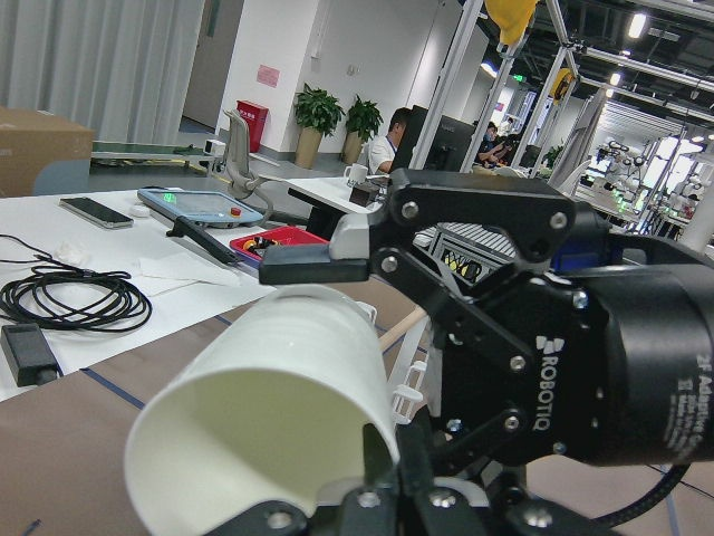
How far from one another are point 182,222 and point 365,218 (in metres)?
1.162

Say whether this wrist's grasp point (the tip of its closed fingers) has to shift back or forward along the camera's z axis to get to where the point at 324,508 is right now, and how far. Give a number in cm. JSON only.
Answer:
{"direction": "back", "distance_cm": 4.2}

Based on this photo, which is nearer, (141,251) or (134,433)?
(134,433)

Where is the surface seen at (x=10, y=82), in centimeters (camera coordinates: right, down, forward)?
(-215.4, -116.0, 317.5)

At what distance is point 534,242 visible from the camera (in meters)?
0.172

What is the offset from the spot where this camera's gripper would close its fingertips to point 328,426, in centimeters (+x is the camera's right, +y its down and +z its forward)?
(-2.5, 0.3, 4.2)

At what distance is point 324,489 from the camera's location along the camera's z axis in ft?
0.431

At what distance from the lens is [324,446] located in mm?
198

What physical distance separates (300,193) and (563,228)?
6.719ft

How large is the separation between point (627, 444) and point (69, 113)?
4166 millimetres

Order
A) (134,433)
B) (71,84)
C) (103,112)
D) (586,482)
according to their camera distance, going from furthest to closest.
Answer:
(103,112) → (71,84) → (586,482) → (134,433)

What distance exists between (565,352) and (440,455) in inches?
2.34

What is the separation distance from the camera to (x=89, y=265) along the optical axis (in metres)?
0.993

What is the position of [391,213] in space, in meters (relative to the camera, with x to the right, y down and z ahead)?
(0.010, -0.018, 0.164)

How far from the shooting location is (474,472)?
0.218m

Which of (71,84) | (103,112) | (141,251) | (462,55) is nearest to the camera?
(141,251)

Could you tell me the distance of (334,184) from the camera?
7.862 ft

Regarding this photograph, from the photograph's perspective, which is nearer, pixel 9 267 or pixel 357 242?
pixel 357 242

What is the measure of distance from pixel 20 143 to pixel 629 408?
119.34 inches

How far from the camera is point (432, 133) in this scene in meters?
1.297

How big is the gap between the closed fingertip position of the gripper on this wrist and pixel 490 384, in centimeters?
4.8

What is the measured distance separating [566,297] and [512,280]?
1.9cm

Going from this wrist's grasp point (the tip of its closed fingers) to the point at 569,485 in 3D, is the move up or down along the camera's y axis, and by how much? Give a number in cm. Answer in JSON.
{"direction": "down", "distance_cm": 23.8}

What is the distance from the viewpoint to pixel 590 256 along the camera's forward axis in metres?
0.237

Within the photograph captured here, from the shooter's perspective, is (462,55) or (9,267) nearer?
(9,267)

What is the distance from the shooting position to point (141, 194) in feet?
4.506

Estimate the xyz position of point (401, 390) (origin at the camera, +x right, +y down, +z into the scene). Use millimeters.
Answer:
(39, 114, 490)
